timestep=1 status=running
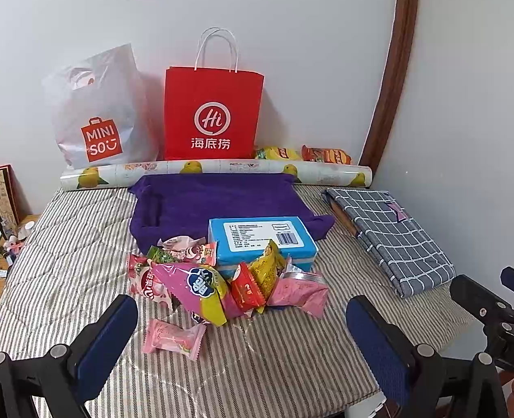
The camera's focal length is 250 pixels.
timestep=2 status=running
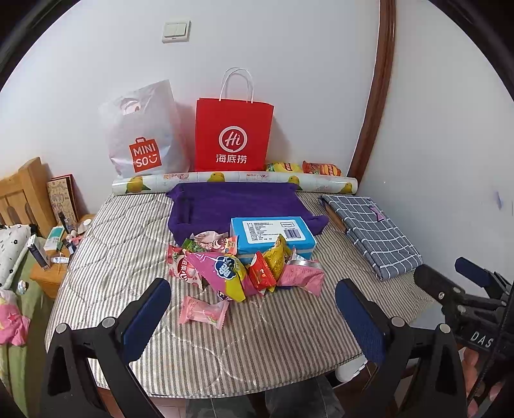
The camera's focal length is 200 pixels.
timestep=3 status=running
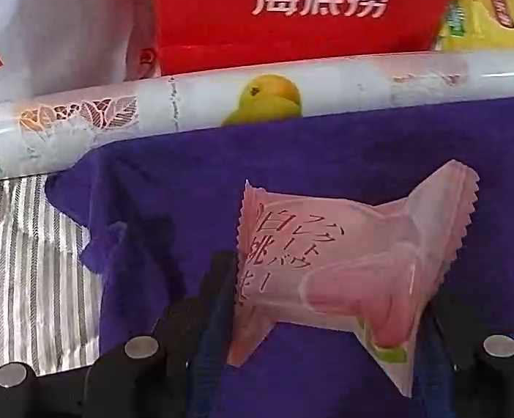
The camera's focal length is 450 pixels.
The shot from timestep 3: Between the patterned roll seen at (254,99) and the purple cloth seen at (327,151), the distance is 2.5in.
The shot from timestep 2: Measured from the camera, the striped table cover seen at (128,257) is 13.4in away.
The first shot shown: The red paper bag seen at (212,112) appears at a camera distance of 21.6in.
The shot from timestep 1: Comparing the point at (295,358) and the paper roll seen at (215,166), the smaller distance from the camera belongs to the point at (295,358).
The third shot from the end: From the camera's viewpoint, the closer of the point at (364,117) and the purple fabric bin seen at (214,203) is the purple fabric bin seen at (214,203).
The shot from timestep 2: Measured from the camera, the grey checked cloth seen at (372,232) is 19.4in away.
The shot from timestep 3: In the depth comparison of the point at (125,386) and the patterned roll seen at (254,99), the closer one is the point at (125,386).
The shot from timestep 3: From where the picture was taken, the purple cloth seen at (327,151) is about 11.8in away.
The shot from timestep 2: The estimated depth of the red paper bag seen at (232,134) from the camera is 21.3in.
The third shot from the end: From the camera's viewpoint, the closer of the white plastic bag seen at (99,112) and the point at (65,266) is the point at (65,266).
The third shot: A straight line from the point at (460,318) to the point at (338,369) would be 6.6in long.
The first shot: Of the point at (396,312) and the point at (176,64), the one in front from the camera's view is the point at (396,312).
